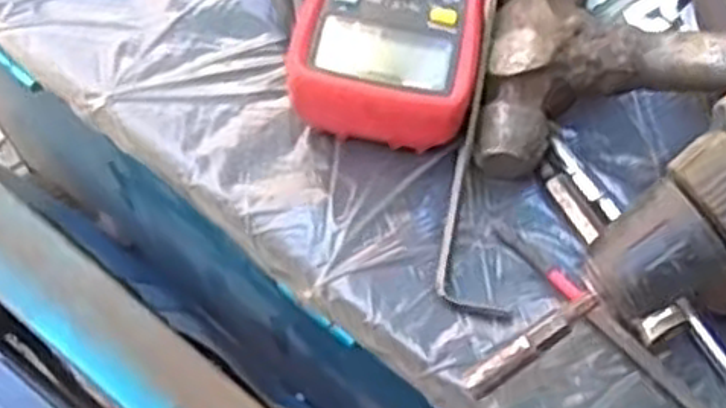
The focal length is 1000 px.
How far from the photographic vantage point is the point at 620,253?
1.155 ft

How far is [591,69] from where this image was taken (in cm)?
42.0

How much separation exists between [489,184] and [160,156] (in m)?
0.144

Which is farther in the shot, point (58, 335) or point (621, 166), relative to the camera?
point (58, 335)

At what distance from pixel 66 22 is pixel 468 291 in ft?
0.713

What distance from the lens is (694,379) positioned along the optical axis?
1.300ft

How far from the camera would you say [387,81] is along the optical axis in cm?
40.7

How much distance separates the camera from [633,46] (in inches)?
16.21

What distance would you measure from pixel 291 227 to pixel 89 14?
0.455 ft

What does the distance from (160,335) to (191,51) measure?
19.3cm

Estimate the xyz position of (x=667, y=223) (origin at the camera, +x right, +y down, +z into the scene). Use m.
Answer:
(0.108, 0.007, 0.347)

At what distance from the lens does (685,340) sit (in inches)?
15.92

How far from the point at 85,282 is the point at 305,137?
8.33 inches

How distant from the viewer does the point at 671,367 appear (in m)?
0.397

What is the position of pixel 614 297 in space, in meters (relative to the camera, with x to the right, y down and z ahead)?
(0.090, 0.034, 0.353)

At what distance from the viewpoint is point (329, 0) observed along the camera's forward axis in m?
0.426

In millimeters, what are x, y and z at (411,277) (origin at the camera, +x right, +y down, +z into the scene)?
(21, 31, 416)

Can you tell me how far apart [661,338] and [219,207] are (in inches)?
7.63

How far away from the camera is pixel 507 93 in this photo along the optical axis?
42.5 cm

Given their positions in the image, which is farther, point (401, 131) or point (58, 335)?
point (58, 335)
